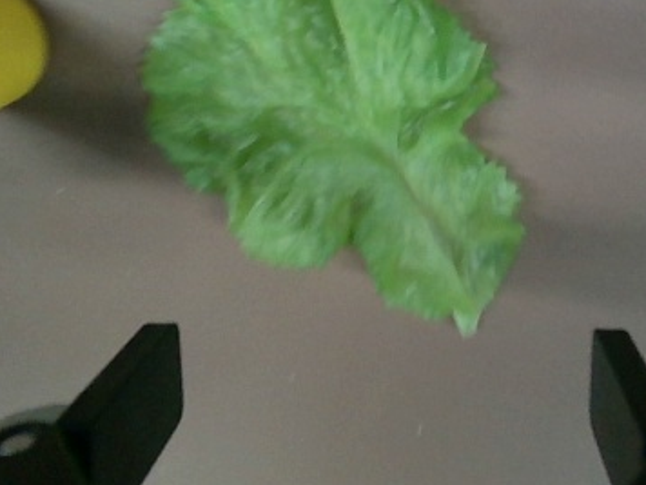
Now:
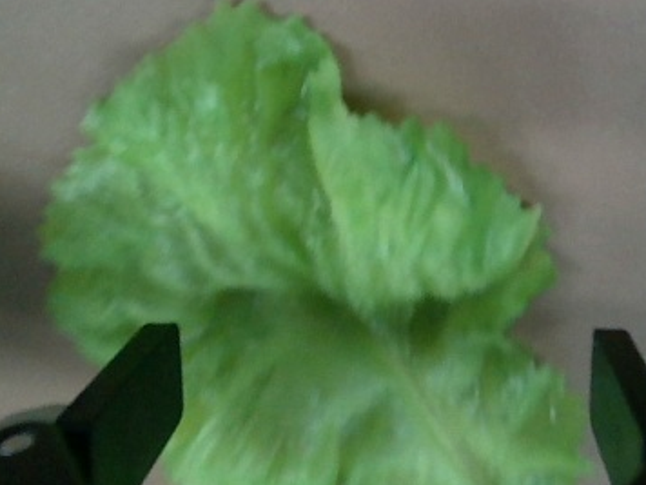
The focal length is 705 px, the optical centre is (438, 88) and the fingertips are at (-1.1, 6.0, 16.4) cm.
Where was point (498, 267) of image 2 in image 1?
[456, 80]
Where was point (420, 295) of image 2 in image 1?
[404, 103]
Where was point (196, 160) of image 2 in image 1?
[255, 8]
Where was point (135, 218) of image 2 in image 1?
[208, 58]
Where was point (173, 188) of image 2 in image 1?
[237, 30]
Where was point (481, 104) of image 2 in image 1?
out of view
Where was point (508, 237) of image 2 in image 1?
[463, 59]
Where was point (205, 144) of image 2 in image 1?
out of view
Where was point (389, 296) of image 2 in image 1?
[383, 106]
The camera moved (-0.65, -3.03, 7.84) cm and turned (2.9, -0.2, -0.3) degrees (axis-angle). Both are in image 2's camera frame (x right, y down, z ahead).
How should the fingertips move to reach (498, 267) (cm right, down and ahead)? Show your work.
Same point in image 1: (456, 80)
Lens distortion: small
Without the rotation = (456, 80) rotated by (-2.9, 0.2, 0.3) degrees = (458, 116)
Disparity in y = 116 - 267 = -151 px
Pixels from centre = 116 - 88 = 28 px
Depth = (focal length * move down - pixels from centre * move ahead) / disparity = (705 * (-3.03) - 28 * 7.84) / (-151) = (-2136.15 - 219.52) / (-151) = -2355.67 / (-151) = 15.6 cm
Right of the camera = (x - centre x) * depth / focal length = (498 - 438) * 15.6 / 705 = 1.3 cm
Down from the camera = (y - centre y) * depth / focal length = (267 - 88) * 15.6 / 705 = 4.0 cm
From the fingertips = (right, down, depth) - fingertips = (1.3, 4.0, 15.6) - (-1.1, 6.0, 16.4) = (2.4, -2.0, -0.8) cm
Between the fingers? no
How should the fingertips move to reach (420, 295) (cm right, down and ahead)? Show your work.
Same point in image 1: (404, 103)
Lens distortion: small
Without the rotation = (404, 103) rotated by (-2.9, 0.2, 0.3) degrees = (406, 139)
Disparity in y = 139 - 295 = -156 px
Pixels from centre = 139 - 88 = 51 px
Depth = (focal length * move down - pixels from centre * move ahead) / disparity = (705 * (-3.03) - 51 * 7.84) / (-156) = (-2136.15 - 399.84) / (-156) = -2535.99 / (-156) = 16.3 cm
Right of the camera = (x - centre x) * depth / focal length = (420 - 438) * 16.3 / 705 = -0.4 cm
Down from the camera = (y - centre y) * depth / focal length = (295 - 88) * 16.3 / 705 = 4.8 cm
From the fingertips = (right, down, depth) - fingertips = (-0.4, 4.8, 16.3) - (-1.1, 6.0, 16.4) = (0.7, -1.2, -0.1) cm
Between the fingers? maybe
